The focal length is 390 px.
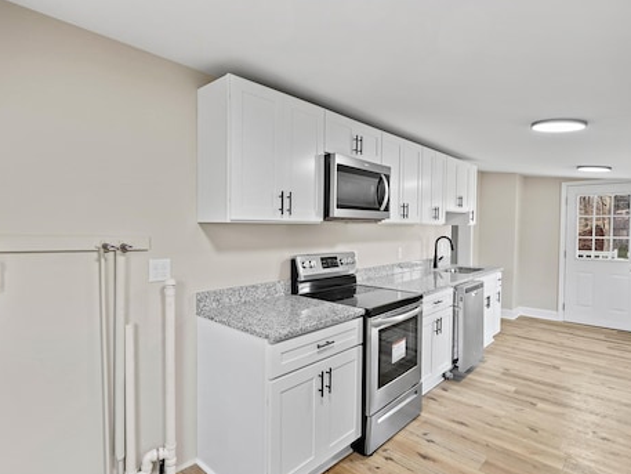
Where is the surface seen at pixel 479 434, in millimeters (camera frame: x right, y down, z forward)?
(1115, 1364, 2845)

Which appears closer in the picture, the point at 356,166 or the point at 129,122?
the point at 129,122

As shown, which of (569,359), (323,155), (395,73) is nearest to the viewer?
(395,73)

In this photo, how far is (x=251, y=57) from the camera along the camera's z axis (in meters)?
2.03

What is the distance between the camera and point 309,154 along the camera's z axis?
2.56m

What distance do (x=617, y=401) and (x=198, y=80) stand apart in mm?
4143

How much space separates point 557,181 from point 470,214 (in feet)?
7.06

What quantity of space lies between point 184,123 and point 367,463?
2294mm

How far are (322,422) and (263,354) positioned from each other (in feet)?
1.99

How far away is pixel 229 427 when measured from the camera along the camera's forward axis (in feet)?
6.75

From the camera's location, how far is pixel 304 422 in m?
2.05

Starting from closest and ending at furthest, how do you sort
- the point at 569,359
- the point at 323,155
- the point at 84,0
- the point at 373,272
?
the point at 84,0
the point at 323,155
the point at 373,272
the point at 569,359

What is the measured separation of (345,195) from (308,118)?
0.60 m

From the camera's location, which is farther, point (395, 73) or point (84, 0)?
point (395, 73)

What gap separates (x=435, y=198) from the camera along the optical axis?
13.8 feet

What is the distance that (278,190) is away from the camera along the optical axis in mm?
2346

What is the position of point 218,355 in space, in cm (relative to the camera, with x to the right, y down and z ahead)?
(-54, 66, 213)

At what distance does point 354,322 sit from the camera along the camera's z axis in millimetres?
2344

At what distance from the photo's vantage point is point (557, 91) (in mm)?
2440

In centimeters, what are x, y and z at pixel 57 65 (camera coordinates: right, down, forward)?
(-118, -78, 168)

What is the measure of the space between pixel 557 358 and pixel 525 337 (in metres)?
0.75

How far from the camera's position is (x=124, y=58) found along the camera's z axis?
1915 millimetres
